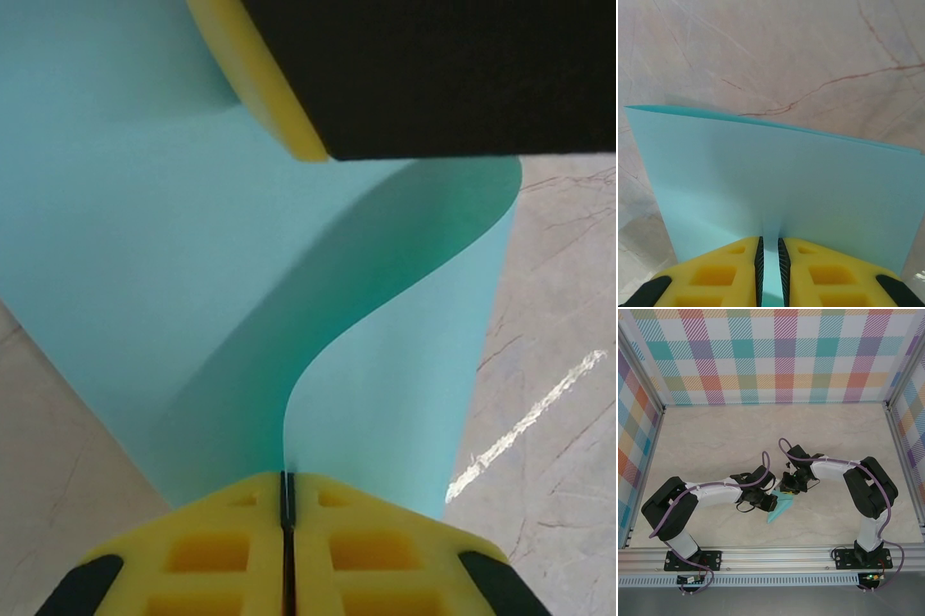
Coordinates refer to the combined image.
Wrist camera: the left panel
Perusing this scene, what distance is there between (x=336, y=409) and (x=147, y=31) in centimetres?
7.8

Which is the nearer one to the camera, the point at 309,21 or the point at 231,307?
the point at 309,21

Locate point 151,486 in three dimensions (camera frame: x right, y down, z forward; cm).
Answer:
(-3.0, 3.4, 9.3)

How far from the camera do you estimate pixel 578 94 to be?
0.123ft

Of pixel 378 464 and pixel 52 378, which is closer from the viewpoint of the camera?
pixel 52 378

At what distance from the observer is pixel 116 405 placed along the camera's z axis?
8.8 centimetres

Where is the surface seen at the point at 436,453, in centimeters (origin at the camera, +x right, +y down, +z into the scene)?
(3.0, 3.4, 11.8)

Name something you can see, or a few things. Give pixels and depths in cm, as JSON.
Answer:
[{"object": "paper", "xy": [138, 231], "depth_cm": 8.5}]

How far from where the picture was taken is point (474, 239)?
0.374 feet

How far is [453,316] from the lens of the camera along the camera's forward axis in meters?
0.115

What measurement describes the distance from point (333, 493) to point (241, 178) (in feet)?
0.186

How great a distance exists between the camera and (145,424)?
91 mm

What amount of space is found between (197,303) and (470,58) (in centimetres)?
6.5

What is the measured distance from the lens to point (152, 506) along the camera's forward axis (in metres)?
0.094

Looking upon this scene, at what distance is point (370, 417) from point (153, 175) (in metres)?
0.066

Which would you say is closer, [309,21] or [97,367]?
[309,21]

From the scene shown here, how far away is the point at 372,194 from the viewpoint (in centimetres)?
10.3

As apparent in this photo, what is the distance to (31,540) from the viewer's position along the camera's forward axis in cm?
8.6
